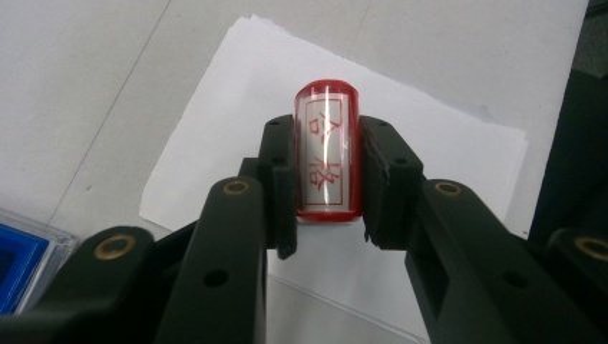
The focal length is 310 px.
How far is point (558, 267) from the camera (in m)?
0.06
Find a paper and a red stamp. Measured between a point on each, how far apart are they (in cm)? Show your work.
Paper: pixel (215, 122), depth: about 14.1 cm
Red stamp: pixel (326, 154), depth: about 10.1 cm
Offset across the image: about 5.0 cm
Depth offset = 14.1 - 10.1 = 4.0 cm
Total distance = sqrt(offset across the image^2 + depth offset^2) = sqrt(5.0^2 + 4.0^2) = 6.4 cm
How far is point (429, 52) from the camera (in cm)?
15.6
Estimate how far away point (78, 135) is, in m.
0.14
